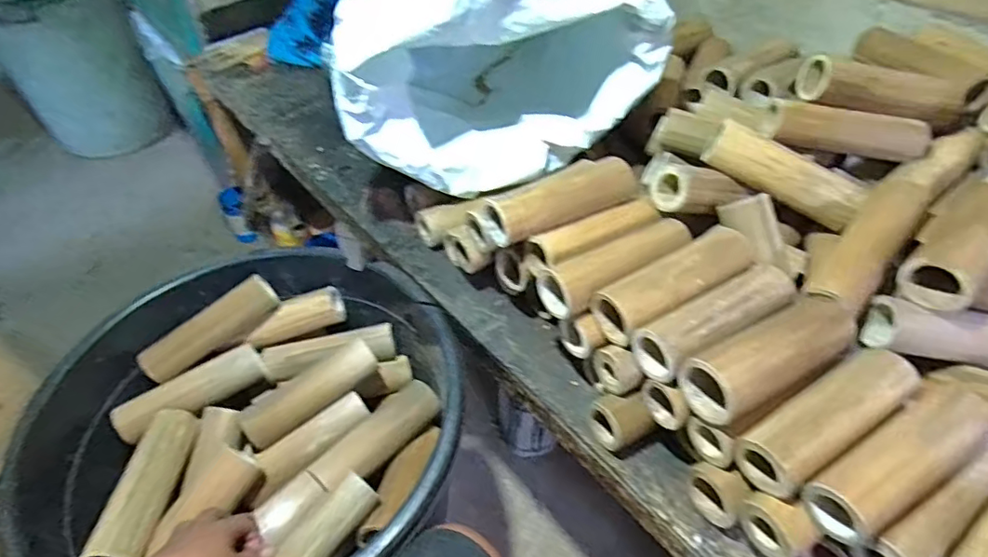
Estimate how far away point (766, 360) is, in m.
0.50
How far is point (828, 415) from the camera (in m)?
0.48
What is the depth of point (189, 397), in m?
0.73
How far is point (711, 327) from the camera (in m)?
0.54
